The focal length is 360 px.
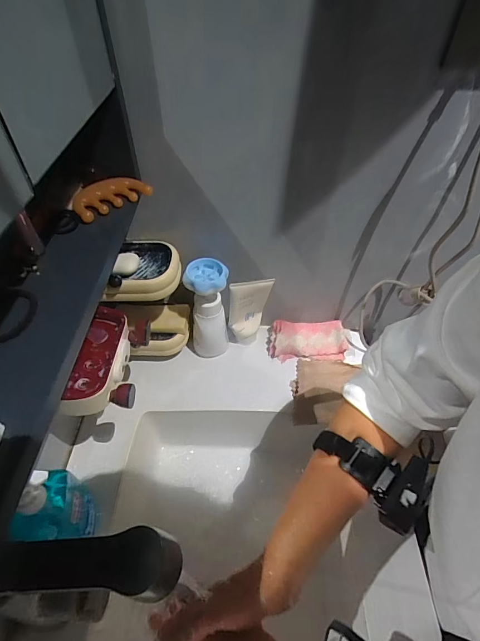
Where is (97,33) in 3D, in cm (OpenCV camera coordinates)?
(-14.6, -29.3, 36.7)

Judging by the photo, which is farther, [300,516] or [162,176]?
[162,176]

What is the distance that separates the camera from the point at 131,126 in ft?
1.47

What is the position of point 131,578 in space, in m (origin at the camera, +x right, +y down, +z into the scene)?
(-0.075, 0.178, 0.246)

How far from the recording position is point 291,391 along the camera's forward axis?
64.0cm

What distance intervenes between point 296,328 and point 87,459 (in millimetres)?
428

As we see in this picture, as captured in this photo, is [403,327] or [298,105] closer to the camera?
[403,327]

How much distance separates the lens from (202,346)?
67.0 centimetres

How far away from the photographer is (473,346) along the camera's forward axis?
282mm

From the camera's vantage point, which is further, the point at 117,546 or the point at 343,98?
the point at 343,98

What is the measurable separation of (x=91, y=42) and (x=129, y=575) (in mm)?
488

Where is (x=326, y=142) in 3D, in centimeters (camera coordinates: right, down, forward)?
(13.9, -28.5, 57.5)

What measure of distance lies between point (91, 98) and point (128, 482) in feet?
1.73

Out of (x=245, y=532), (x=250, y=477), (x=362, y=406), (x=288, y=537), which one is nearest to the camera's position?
(x=288, y=537)

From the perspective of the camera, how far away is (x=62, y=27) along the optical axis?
35.9 centimetres

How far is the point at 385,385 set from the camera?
36.3 cm

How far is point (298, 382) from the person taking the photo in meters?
0.64

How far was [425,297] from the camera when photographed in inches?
22.37

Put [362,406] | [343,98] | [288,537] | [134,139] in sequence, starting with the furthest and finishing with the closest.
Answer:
[343,98], [134,139], [362,406], [288,537]

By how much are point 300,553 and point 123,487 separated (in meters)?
0.31

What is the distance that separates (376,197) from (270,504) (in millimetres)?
525

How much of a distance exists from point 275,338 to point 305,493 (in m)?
0.35

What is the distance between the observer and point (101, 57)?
385 millimetres
